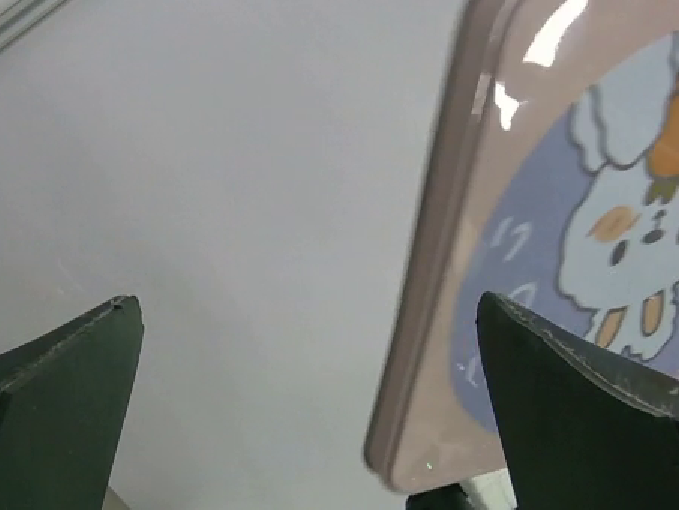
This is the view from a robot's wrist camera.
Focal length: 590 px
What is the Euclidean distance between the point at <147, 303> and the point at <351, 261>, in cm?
31.0
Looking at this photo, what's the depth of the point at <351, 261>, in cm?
87.8
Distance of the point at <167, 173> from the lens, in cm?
83.1
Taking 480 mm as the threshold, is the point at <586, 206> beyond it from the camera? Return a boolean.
False
